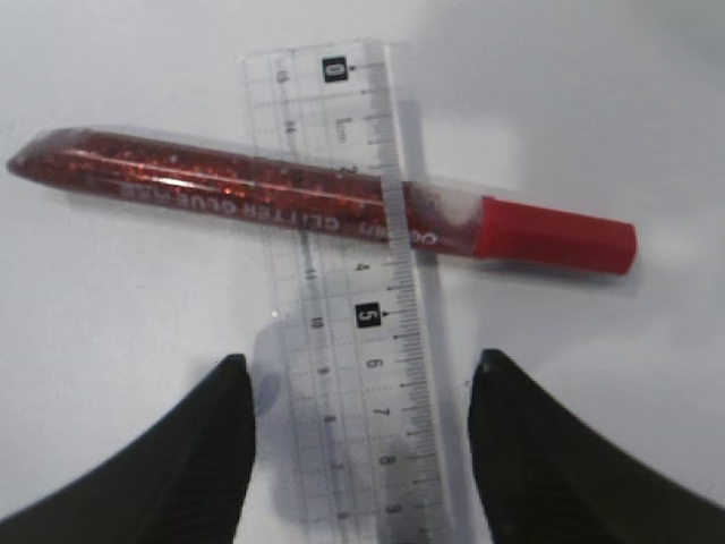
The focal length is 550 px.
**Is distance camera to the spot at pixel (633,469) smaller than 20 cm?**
Yes

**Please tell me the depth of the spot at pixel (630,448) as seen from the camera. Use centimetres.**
12.8 cm

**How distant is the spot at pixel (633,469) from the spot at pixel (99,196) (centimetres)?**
11.1 cm

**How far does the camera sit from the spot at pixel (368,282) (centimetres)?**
11.8 cm

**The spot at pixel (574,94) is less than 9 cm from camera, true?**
No

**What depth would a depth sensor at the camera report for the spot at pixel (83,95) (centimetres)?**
12.8 cm

